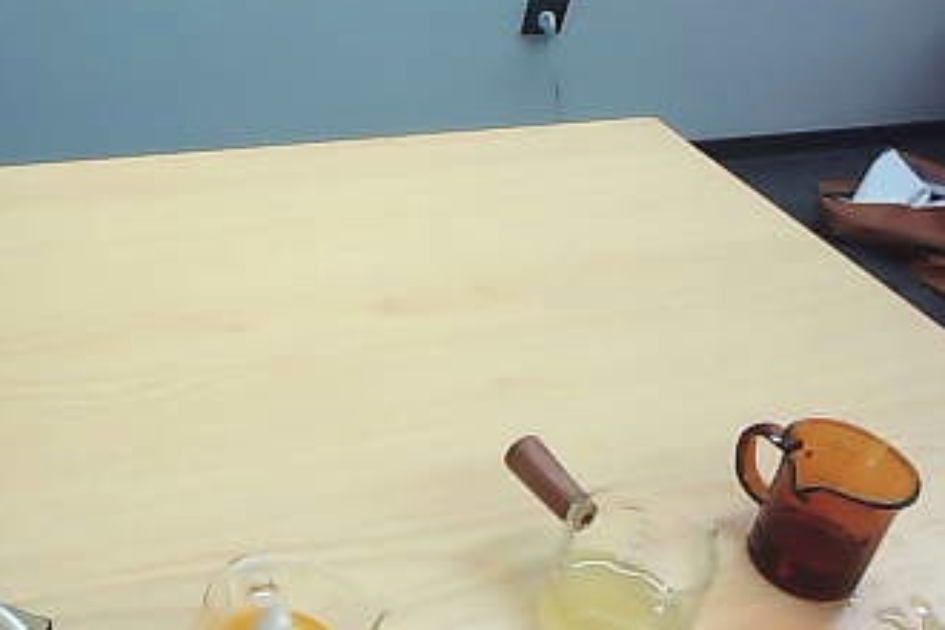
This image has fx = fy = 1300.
Does a 0.12 metres opening suffice to grasp the amber cup @ (829, 508) across its width? Return a boolean. True
what depth is the amber cup @ (829, 508) at
[m] 0.557
